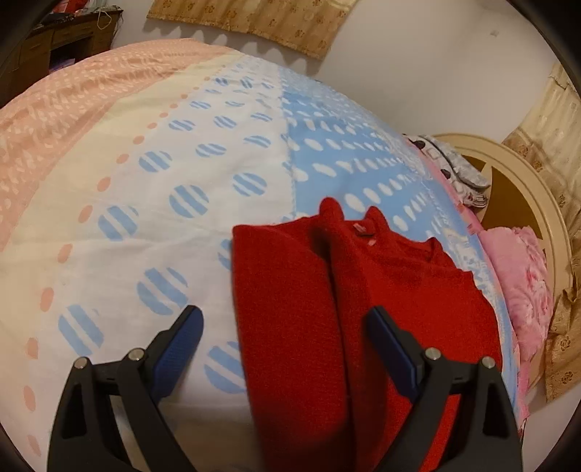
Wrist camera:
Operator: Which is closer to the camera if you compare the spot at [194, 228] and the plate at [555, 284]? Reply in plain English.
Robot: I can't find the plate in this picture.
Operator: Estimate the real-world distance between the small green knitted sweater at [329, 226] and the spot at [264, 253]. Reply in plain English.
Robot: I don't see any small green knitted sweater in this image.
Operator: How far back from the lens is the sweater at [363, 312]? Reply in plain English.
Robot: Depth: 11.4 centimetres.
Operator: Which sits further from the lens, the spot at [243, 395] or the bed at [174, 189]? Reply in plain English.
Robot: I'd go with the bed at [174, 189].
